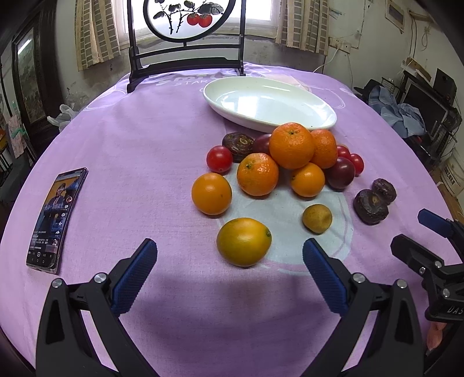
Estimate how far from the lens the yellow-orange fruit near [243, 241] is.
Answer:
Around 11.6 cm
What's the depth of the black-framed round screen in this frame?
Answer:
Around 38.7 cm
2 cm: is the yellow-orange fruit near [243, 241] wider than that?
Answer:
Yes
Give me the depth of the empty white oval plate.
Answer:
Around 33.3 cm
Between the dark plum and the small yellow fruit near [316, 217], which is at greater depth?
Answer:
The dark plum
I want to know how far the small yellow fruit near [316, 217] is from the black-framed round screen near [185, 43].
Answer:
Around 56.5 cm
